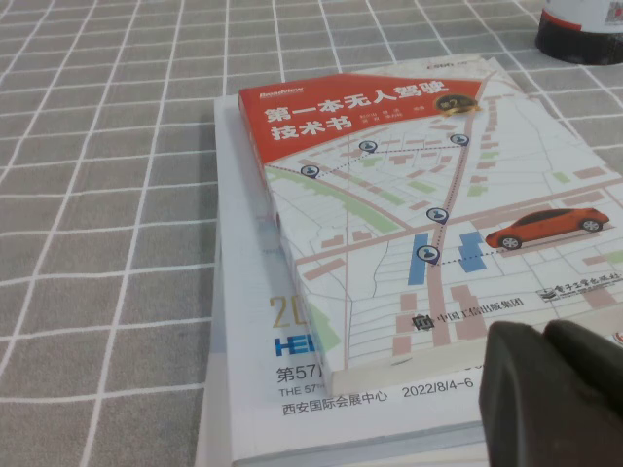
camera depth of the surface at column 206, row 50: 54 cm
the surface at column 601, row 349 ↔ the surface at column 50, row 60 distance: 56 cm
the surface at column 517, row 278 vs the surface at column 50, row 60 farther: the surface at column 50, row 60
